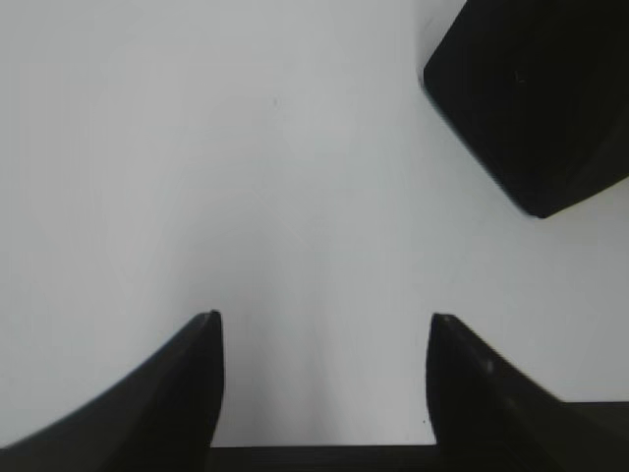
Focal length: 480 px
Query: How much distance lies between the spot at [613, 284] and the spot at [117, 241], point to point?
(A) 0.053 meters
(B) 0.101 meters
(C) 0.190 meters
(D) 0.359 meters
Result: D
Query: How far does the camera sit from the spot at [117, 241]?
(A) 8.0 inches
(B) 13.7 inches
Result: B
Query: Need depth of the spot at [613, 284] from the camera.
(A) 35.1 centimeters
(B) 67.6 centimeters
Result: A
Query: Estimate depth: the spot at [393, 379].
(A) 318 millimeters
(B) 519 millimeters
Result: A
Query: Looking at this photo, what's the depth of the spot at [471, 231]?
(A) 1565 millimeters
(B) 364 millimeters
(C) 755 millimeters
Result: B
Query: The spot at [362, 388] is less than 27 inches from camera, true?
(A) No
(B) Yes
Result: B
